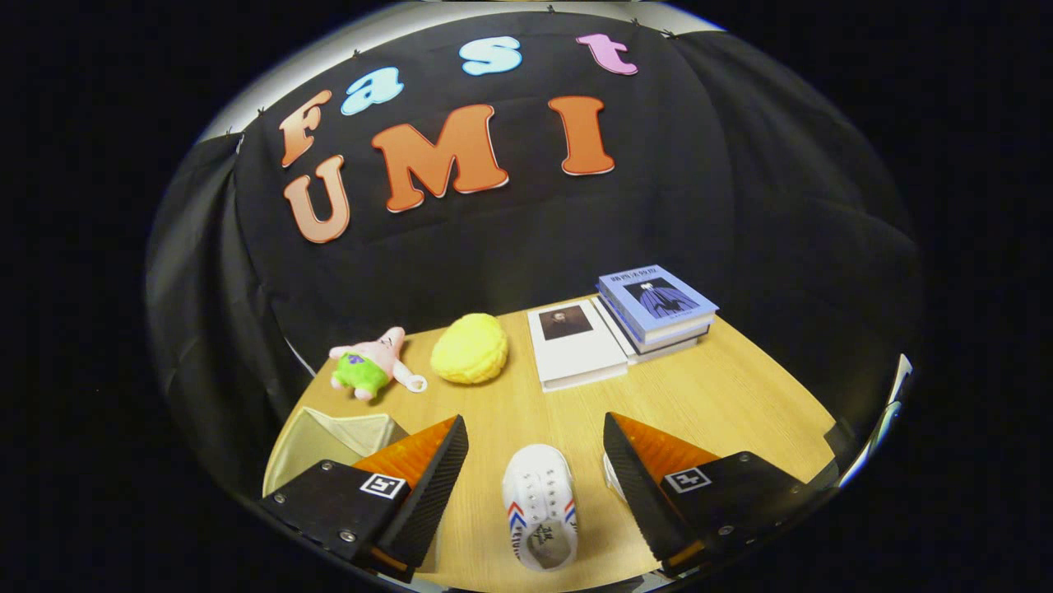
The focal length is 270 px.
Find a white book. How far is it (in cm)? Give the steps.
Position in the image: (573, 344)
Opposite edges: (535, 352), (612, 335)
Size in pixels = sqrt((612 - 535)^2 + (352 - 335)^2) = 79 px
Real size ≈ 15.2 cm
Depth = focal length * real size / size in pixels = 270 * 15.2 / 79 = 51.9 cm
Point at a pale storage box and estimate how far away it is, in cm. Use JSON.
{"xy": [329, 441], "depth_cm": 26.8}
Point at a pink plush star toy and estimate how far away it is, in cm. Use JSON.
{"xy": [370, 362], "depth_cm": 48.4}
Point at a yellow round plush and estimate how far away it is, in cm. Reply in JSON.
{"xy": [470, 348], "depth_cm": 46.8}
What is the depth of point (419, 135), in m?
0.55
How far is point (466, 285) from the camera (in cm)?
79.0
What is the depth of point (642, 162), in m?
0.65
